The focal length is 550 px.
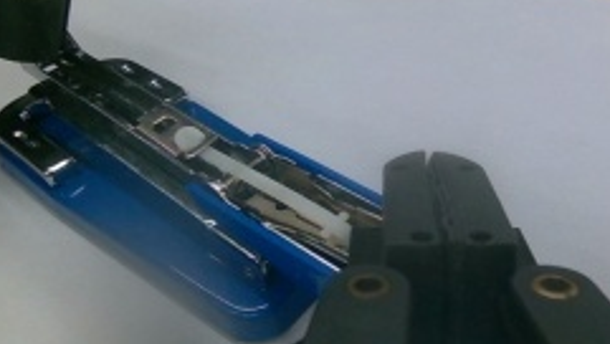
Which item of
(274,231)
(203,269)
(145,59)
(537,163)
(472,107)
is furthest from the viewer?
(145,59)

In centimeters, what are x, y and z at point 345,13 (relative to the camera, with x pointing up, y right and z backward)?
(7.5, 2.0, -25.8)

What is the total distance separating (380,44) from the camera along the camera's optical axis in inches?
9.27

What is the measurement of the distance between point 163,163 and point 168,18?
0.462 feet

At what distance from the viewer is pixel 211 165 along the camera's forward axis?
145mm

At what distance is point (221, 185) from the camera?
0.457ft

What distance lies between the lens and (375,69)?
0.22 metres

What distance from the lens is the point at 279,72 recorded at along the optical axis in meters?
0.23

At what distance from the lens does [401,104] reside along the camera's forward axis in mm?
204

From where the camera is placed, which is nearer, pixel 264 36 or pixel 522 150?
pixel 522 150

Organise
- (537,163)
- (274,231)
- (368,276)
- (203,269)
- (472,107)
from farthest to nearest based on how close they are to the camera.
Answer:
1. (472,107)
2. (537,163)
3. (203,269)
4. (274,231)
5. (368,276)

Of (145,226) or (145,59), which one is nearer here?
(145,226)

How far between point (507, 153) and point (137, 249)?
118 millimetres

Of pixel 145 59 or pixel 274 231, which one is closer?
pixel 274 231

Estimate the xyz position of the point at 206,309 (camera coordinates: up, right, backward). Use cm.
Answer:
(-3.6, -2.5, -14.8)

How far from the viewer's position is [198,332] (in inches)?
5.74

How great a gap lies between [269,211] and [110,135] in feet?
0.22

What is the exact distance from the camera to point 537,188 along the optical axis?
165 mm

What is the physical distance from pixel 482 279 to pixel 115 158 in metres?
0.12

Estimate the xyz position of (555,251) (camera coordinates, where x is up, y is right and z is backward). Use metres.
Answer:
(-0.023, 0.071, -0.147)

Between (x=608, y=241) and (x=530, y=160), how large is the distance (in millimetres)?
38

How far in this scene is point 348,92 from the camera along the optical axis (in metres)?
0.21

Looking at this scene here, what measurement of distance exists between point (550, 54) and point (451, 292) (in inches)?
6.92
